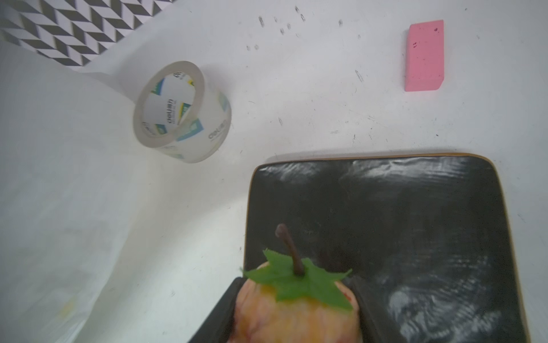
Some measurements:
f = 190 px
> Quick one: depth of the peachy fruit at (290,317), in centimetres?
6.4 centimetres
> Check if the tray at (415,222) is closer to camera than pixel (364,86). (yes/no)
yes
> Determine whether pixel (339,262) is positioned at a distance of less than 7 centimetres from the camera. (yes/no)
no
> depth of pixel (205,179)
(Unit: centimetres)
23.7 centimetres
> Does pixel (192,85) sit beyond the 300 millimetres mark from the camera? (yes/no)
no
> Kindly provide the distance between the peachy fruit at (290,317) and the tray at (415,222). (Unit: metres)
0.138 metres
